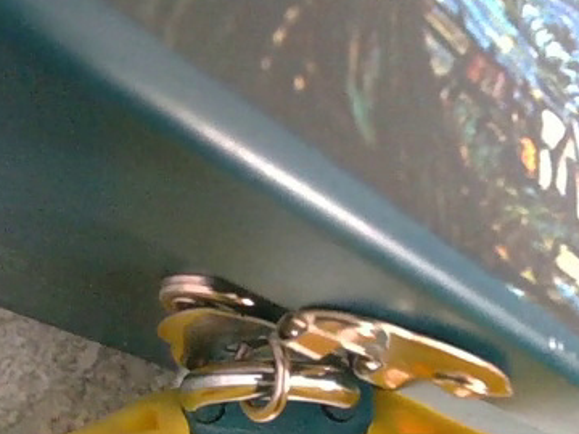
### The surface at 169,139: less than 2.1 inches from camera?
yes

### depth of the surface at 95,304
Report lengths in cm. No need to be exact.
around 8 centimetres

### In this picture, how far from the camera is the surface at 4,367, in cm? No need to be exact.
around 9 centimetres

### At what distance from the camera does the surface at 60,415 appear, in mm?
around 97 millimetres

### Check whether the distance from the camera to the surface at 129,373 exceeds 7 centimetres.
yes

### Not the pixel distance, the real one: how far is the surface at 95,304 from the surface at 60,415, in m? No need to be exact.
around 0.03 metres

